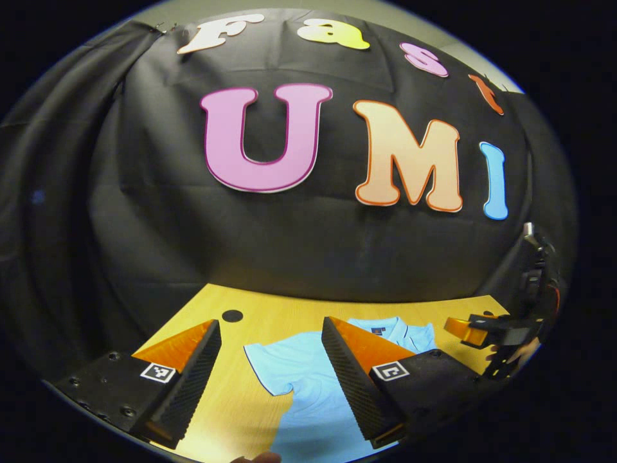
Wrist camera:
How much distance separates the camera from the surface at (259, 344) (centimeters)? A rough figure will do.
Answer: Estimated at 35cm.
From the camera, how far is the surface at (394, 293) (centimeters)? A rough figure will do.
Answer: I'd estimate 55cm.
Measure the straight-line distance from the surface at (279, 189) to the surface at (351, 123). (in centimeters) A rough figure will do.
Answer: roughly 24cm
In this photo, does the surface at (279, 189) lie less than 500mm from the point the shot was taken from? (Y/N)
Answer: Y.
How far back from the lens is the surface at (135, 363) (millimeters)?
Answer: I'd estimate 48mm.
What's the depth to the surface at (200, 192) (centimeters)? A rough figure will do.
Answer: It's about 42cm away.
